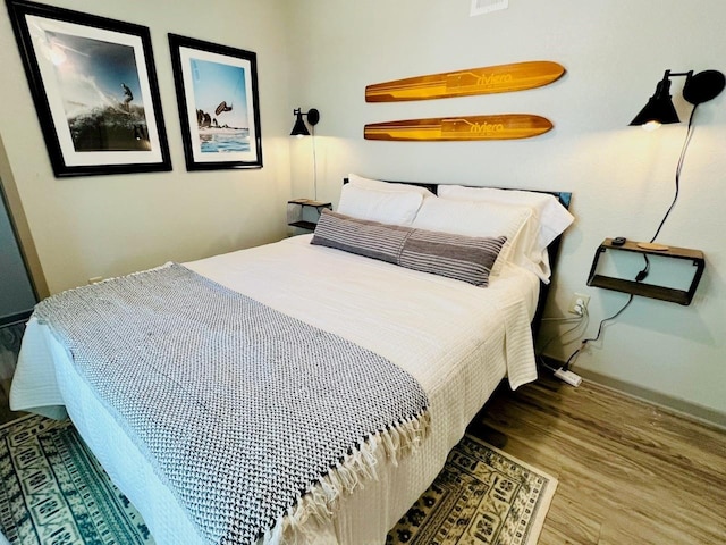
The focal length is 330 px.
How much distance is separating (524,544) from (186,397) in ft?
4.07

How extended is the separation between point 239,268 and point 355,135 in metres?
1.48

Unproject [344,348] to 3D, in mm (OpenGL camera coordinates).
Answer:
(-62, -251, -1106)

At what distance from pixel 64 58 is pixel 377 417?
8.36ft

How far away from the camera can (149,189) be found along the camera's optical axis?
2.35 metres

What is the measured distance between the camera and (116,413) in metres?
0.90

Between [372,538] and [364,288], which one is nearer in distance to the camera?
[372,538]

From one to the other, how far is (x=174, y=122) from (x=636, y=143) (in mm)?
2822

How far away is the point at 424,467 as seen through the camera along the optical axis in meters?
1.03

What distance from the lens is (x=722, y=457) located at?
1.52 metres

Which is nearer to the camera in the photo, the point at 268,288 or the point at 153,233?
the point at 268,288

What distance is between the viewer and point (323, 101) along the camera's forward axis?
2.78m

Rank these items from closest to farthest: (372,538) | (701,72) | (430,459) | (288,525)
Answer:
(288,525) < (372,538) < (430,459) < (701,72)

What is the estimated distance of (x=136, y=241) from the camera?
2352 millimetres

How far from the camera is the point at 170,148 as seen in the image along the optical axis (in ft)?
7.84

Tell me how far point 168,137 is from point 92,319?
161 cm

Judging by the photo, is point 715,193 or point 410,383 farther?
point 715,193

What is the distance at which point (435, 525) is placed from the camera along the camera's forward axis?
4.02 ft

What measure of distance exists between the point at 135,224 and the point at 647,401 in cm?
337

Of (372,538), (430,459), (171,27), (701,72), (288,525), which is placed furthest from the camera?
(171,27)

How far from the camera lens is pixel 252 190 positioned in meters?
2.97

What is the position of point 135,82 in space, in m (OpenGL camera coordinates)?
(-1.46, 1.22, -2.13)

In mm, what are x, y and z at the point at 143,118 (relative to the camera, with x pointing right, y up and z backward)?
(-1462, 1024, -2213)
